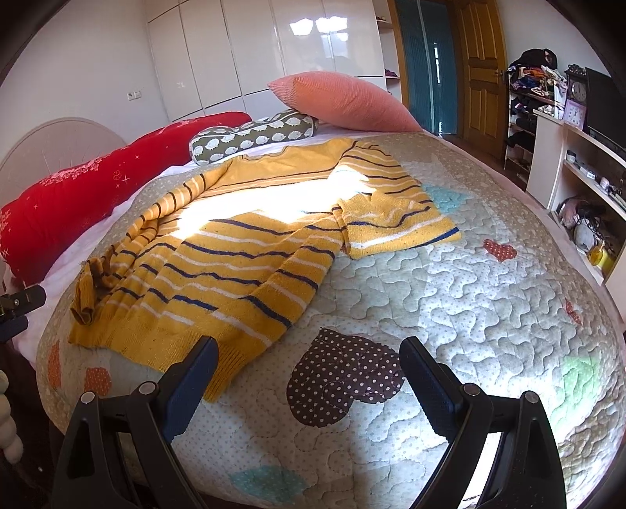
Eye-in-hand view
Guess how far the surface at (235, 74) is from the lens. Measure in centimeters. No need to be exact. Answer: 155 centimeters
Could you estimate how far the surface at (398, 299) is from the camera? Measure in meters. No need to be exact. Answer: 0.19 meters
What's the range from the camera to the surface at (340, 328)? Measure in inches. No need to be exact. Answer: 7 inches
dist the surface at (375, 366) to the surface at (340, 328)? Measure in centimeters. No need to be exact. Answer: 4 centimeters
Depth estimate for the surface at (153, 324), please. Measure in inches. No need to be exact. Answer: 8 inches
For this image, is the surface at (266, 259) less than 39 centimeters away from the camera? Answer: yes
